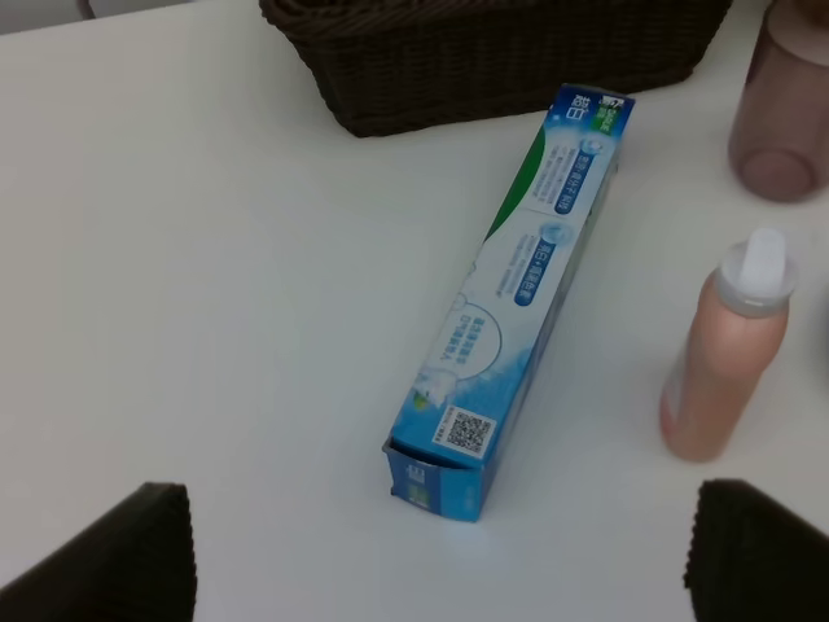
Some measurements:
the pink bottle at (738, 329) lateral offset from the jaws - Right 114 mm
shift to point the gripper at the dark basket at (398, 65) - Left 15 mm; up 31 mm
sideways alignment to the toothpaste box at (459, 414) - Right 12 mm
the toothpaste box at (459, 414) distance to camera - 318 mm
